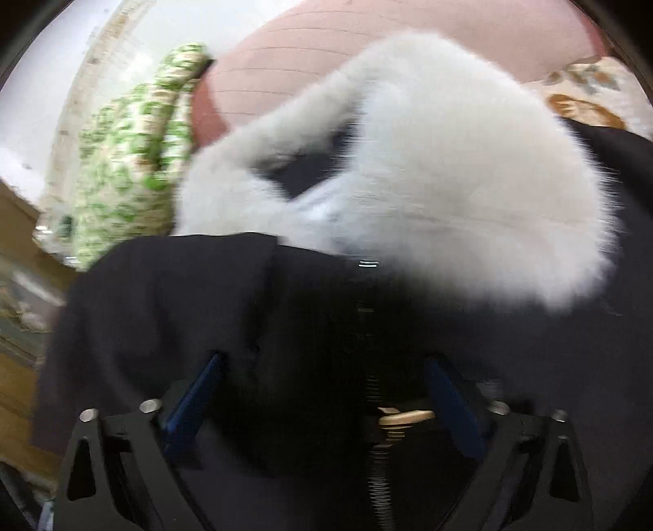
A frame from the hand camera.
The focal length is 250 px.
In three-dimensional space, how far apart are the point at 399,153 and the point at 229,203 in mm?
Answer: approx 136 mm
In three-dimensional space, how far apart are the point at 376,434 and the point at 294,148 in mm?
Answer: approx 226 mm
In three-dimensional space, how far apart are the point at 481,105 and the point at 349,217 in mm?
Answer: approx 91 mm
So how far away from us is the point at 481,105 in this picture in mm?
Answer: Roughly 78 mm.
